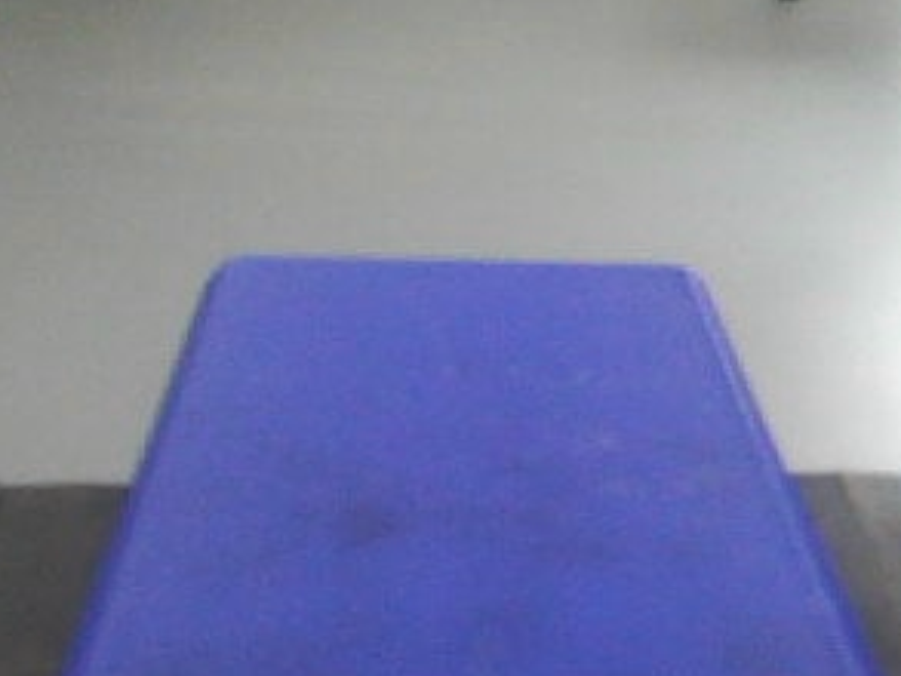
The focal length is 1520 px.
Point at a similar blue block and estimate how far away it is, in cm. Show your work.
Position in the image: (468, 588)
Opposite edges: (93, 606), (844, 606)
Span in the image = 844 - 93 = 751 px
Actual span ~ 4.0 cm
Distance from the camera = focal length * actual span / span in the image = 1520 * 4.0 / 751 = 8.1 cm
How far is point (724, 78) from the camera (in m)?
2.45
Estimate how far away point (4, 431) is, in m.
1.71
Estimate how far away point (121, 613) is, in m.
0.08
